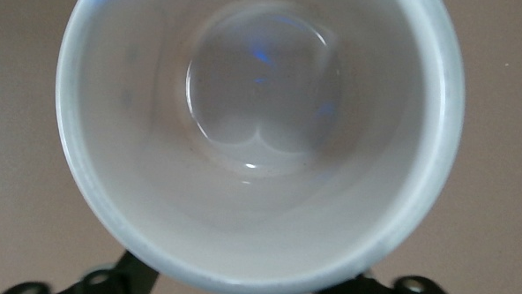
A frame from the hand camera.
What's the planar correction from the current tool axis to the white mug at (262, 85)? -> Go 1.4 centimetres right and 7.2 centimetres up.
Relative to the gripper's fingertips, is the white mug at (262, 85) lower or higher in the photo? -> In the photo, the white mug at (262, 85) appears higher than the gripper's fingertips.
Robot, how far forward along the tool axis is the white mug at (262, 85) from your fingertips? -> 0.8 centimetres forward.
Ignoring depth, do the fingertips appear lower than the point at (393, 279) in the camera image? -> No.
